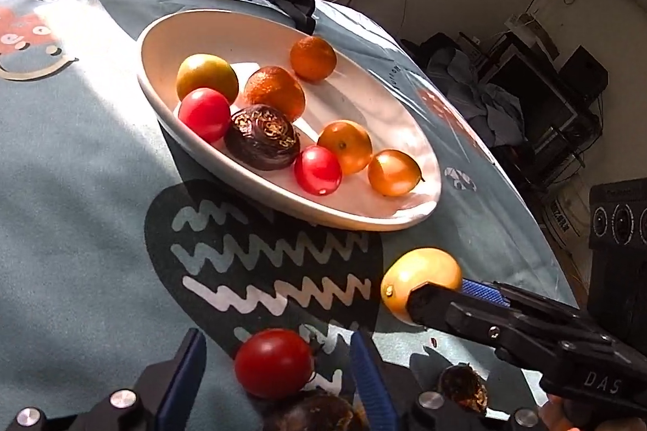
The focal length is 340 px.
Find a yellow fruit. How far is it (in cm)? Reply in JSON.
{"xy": [422, 265], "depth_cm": 14.2}
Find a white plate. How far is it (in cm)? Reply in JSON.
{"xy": [249, 42], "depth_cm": 28.1}
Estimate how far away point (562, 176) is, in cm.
98.9
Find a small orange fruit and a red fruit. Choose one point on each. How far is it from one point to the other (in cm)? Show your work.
Small orange fruit: pixel (346, 139), depth ≈ 20.1 cm
Red fruit: pixel (316, 168), depth ≈ 19.0 cm
Offset in the image plane ≈ 3.1 cm
Depth offset = 20.1 − 19.0 = 1.1 cm
Total distance = √(offset in the image plane² + depth offset²) = √(3.1² + 1.1²) = 3.3 cm
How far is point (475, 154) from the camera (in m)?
0.413
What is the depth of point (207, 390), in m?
0.127
